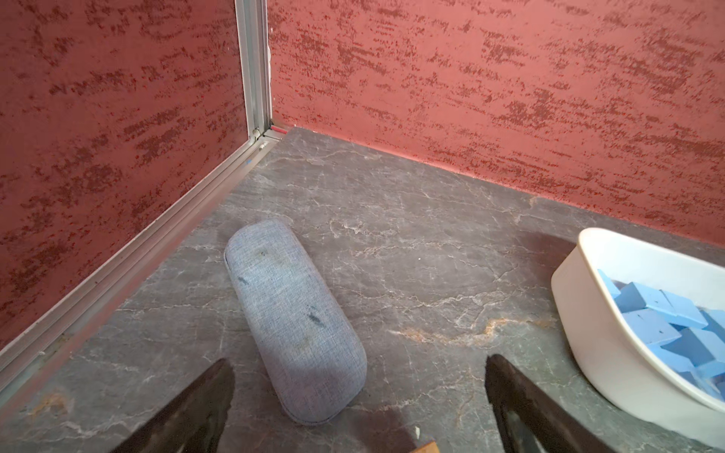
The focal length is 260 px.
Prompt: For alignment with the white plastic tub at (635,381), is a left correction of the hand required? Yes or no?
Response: No

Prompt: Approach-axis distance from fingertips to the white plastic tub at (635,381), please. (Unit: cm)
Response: Approximately 5.3 centimeters.

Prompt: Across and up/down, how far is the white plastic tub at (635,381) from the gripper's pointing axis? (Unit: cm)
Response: Right 19.9 centimeters / down 8.9 centimeters.

